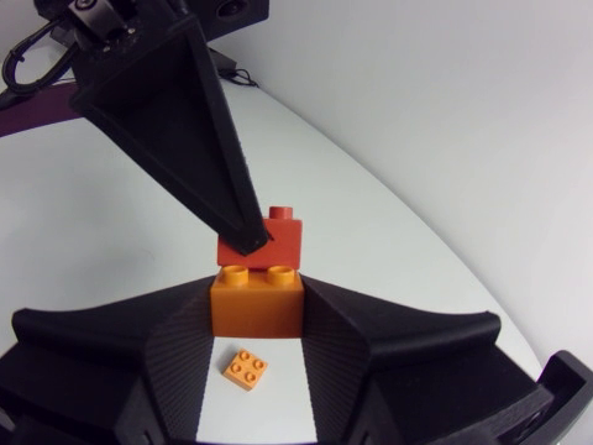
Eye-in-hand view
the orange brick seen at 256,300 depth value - 9.3 cm.
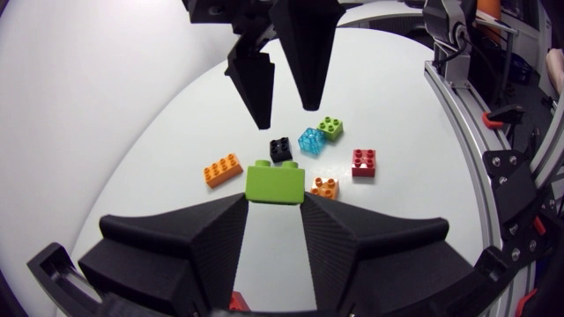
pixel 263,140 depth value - 36.2 cm.
